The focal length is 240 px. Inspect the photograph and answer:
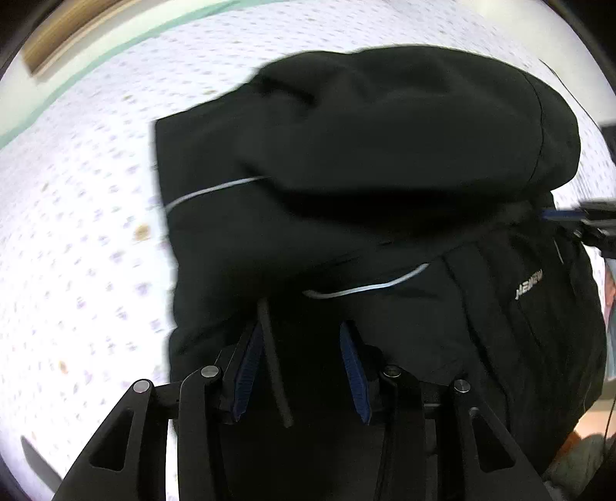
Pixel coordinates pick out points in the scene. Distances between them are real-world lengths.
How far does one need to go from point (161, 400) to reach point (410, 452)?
0.267 ft

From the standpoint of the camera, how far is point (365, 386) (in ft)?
0.239

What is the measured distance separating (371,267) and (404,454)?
126 mm

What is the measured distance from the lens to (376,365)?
0.270ft

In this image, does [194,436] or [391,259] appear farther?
[391,259]

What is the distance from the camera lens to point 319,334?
0.151 m

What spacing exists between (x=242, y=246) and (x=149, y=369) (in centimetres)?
14.4

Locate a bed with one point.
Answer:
[77,200]

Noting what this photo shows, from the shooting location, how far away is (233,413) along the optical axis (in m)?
0.063

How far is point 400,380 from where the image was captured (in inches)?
2.85

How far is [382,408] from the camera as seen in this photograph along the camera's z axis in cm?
6.5

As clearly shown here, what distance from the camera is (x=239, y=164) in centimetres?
16.0

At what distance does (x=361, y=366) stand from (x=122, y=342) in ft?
0.709

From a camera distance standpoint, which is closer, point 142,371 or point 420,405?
point 420,405

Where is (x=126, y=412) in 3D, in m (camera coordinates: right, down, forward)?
(-0.058, 0.049, 0.049)

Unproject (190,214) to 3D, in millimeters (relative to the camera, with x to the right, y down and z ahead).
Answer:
(-83, -35, 155)

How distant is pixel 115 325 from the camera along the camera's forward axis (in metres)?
0.172

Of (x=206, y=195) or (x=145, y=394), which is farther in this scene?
(x=206, y=195)
